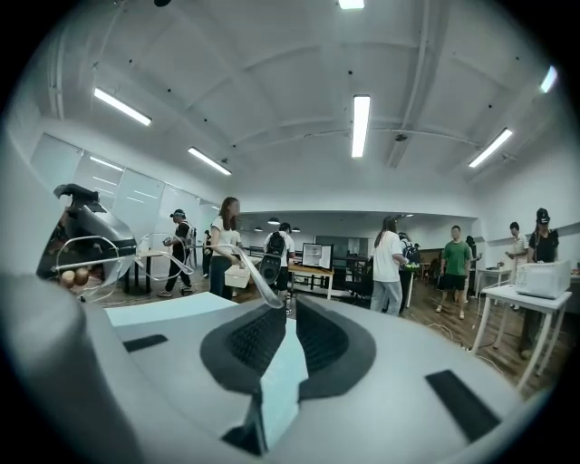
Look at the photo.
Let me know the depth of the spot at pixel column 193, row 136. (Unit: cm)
~274.6 centimeters
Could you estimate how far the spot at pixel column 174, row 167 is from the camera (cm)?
~301.4 centimeters
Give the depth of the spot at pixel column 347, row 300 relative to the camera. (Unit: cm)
~274.5 centimeters
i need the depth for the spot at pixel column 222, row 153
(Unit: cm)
~355.4 centimeters
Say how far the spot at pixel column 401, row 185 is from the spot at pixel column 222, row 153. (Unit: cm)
~502.0 centimeters
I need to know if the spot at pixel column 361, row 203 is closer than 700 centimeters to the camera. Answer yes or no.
yes
